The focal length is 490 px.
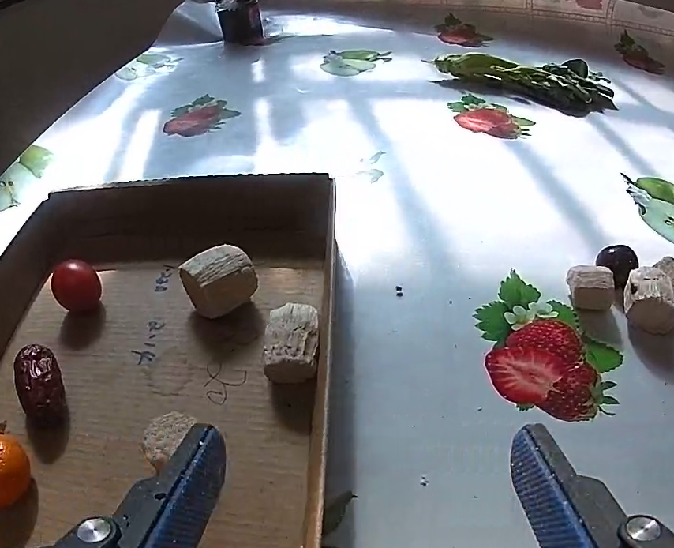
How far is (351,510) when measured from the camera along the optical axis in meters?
0.176

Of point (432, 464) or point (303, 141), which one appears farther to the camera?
point (303, 141)

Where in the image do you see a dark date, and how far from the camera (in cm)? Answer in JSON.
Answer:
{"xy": [40, 373], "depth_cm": 20.0}

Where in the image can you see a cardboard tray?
(320,369)

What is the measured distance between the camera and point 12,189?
1.131ft

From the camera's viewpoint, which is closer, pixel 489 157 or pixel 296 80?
pixel 489 157

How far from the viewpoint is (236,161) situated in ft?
1.208

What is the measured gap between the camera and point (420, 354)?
229mm

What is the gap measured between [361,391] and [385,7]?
0.598 metres

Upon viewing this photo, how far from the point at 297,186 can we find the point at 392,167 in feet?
0.318

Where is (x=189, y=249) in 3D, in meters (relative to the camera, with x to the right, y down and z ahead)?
(-0.091, -0.015, 0.290)

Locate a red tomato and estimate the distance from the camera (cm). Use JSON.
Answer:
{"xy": [76, 284], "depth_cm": 24.2}

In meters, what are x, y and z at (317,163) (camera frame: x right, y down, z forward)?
(-0.015, -0.082, 0.357)

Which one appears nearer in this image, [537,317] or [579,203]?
[537,317]

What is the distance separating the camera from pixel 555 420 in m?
0.198

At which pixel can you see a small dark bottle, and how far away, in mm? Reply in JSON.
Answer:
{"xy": [237, 13], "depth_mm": 579}

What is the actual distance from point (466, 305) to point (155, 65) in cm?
51.4

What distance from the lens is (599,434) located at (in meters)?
0.189

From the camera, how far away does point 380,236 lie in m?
0.294

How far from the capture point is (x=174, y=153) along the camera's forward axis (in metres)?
0.389

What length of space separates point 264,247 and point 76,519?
183mm
